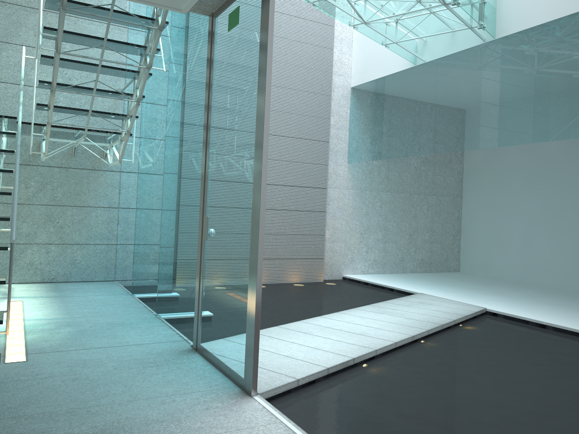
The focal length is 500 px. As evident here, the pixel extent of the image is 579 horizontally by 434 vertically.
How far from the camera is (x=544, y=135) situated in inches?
175

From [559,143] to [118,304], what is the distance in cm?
589

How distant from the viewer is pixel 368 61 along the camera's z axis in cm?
674

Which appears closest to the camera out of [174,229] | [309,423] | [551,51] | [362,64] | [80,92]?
[309,423]

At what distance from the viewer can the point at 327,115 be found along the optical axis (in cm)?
667

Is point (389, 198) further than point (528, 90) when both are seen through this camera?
Yes

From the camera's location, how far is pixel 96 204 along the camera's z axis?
5.44 meters

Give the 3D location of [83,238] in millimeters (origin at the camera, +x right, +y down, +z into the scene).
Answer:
(-2207, 414, 5382)

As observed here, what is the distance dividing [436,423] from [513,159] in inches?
235

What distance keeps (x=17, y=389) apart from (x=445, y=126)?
4657 millimetres

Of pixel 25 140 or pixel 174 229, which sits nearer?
pixel 174 229

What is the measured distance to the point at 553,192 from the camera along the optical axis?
22.2 feet

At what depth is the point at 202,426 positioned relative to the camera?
1962mm

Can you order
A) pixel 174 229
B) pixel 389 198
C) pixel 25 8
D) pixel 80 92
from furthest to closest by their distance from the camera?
pixel 389 198, pixel 25 8, pixel 80 92, pixel 174 229

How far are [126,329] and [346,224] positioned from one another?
414 centimetres

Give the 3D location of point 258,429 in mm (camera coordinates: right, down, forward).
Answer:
(-120, 898, 1954)

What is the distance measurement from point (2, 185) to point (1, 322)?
308 cm

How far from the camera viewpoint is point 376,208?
7.30 metres

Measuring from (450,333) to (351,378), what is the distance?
153cm

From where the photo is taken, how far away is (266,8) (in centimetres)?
236

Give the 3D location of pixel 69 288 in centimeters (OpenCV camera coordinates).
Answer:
(-217, 88, 495)

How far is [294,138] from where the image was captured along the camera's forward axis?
6.43 metres

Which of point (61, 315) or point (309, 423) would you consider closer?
point (309, 423)
